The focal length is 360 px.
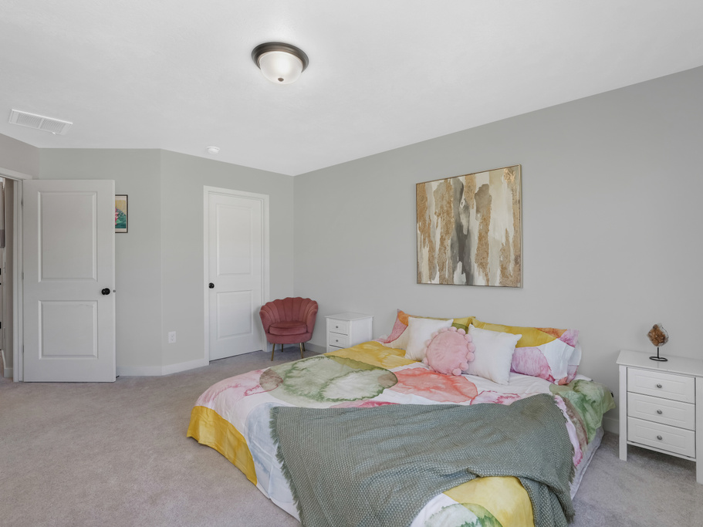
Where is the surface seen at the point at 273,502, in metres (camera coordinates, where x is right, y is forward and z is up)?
(-0.40, 1.86, -1.23)

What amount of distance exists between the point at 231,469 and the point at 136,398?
1660 mm

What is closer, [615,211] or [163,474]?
[163,474]

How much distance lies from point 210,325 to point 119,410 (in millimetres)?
1486

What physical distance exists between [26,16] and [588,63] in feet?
10.3

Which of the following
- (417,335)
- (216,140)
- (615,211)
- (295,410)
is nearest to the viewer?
(295,410)

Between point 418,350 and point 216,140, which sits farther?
point 216,140

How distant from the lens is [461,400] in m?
2.15

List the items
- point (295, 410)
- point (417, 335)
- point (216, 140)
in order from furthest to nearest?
1. point (216, 140)
2. point (417, 335)
3. point (295, 410)

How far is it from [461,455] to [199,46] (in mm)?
2504

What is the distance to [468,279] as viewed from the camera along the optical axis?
10.7 feet

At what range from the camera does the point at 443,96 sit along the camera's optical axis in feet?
8.76

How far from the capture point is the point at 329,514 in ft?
4.84

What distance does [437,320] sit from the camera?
10.4 ft

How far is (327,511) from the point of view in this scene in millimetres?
1486

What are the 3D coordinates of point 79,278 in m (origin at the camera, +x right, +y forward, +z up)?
(-2.82, 3.79, -0.16)

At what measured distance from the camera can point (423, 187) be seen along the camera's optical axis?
360 cm

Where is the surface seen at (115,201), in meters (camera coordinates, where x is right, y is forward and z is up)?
(-2.52, 3.89, 0.66)

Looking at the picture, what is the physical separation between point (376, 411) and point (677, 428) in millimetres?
1736

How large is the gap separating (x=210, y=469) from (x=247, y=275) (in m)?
2.85

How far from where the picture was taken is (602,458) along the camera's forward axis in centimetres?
223

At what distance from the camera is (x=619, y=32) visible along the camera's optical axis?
75.3 inches

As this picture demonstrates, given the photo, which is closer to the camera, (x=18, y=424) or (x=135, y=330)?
(x=18, y=424)
